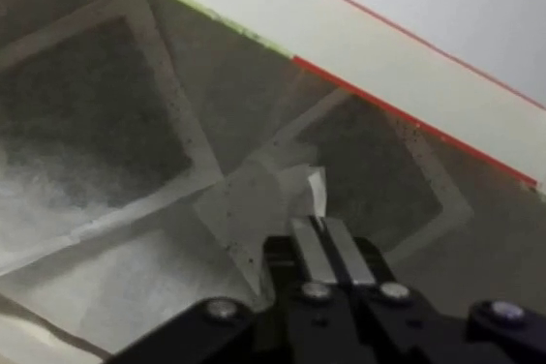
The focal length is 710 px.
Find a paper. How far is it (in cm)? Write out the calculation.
Position in the image: (60, 120)
Opposite edges: (23, 38), (110, 230)
Size in the image = sqrt((110 - 23)**2 + (230 - 38)**2) = 211 px
True size ~ 6.5 cm
Depth = focal length * true size / size in the image = 710 * 6.5 / 211 = 21.9 cm
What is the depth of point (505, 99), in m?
0.173
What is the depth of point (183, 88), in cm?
21.9
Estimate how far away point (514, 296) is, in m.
0.251
